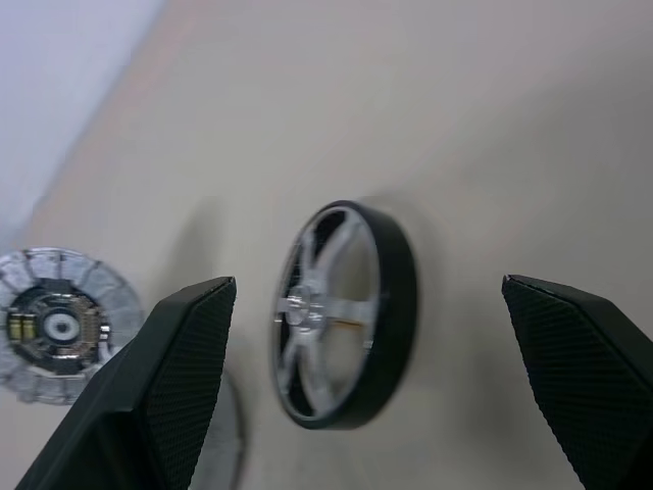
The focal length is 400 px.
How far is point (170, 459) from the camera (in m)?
0.064
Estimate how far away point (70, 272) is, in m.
0.213
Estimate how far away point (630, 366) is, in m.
0.062
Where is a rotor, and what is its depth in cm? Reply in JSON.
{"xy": [343, 311], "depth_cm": 14.8}
